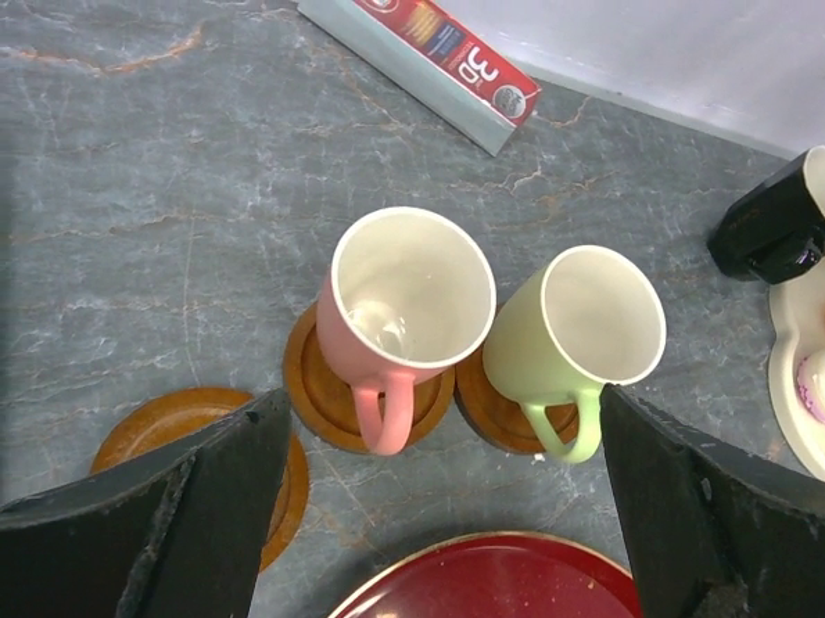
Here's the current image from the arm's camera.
In standard image coordinates, is the x value of the black mug less than half the image width?
No.

Which sideways error, left or right from the camera's view, does the black mug have when the gripper is the reference?
Right.

